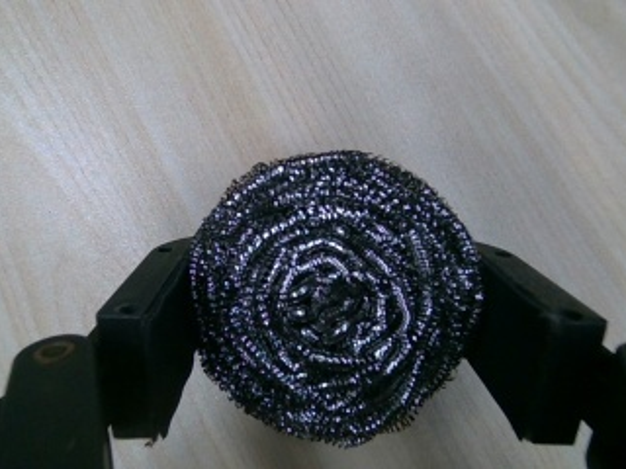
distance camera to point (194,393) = 113 millimetres
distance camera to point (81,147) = 113 millimetres
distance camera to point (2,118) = 112 millimetres
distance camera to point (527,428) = 73 millimetres
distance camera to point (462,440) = 118 millimetres
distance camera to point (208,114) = 116 millimetres
